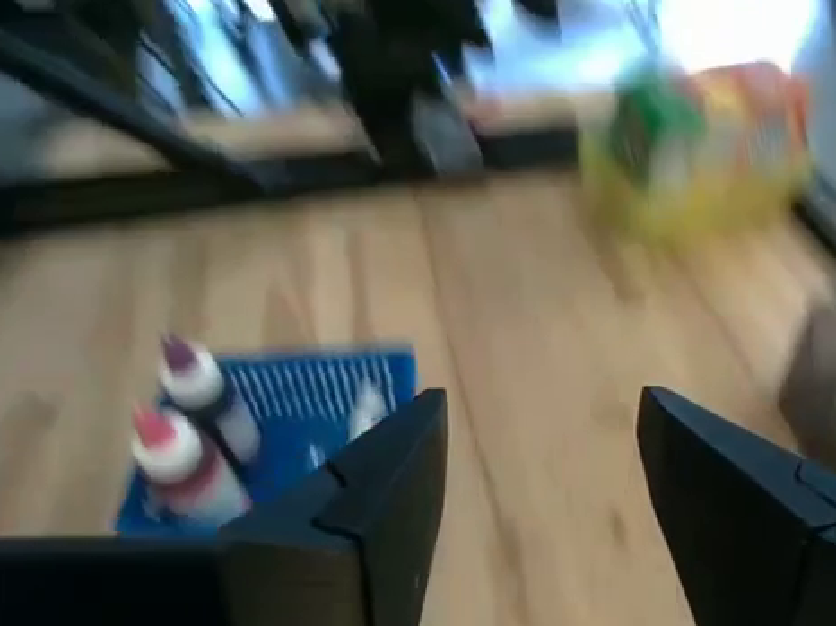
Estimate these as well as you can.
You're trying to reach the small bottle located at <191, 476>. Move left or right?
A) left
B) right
A)
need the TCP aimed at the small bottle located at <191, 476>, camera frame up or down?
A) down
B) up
A)
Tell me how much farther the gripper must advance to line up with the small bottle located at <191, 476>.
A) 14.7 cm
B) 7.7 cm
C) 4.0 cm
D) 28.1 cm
A)
